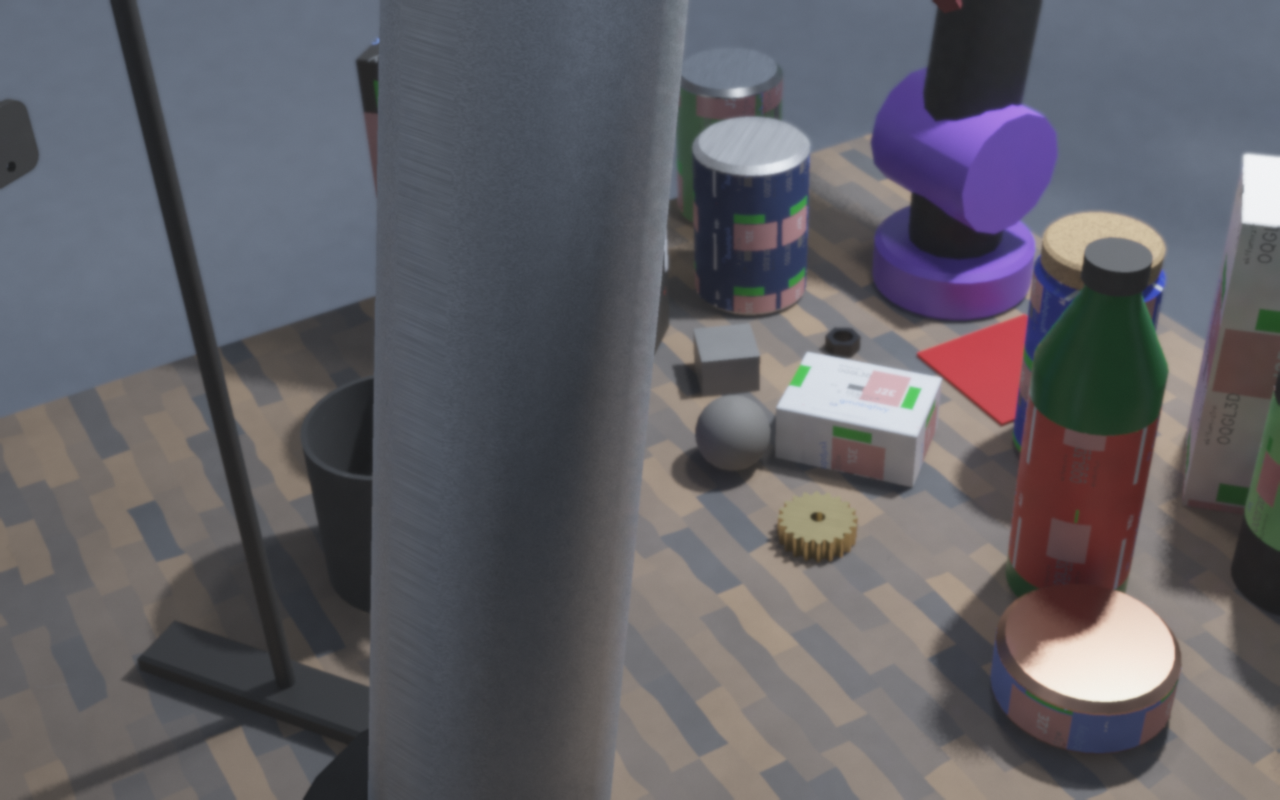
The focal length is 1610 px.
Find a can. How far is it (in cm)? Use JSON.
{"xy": [1085, 668], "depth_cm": 74.0}
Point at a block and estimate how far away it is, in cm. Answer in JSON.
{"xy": [726, 359], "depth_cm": 96.5}
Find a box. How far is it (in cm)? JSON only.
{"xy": [858, 418], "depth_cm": 89.5}
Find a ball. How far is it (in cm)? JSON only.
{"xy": [732, 432], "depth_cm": 89.3}
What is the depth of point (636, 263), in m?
0.409
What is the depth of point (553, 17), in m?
0.368
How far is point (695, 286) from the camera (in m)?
1.070
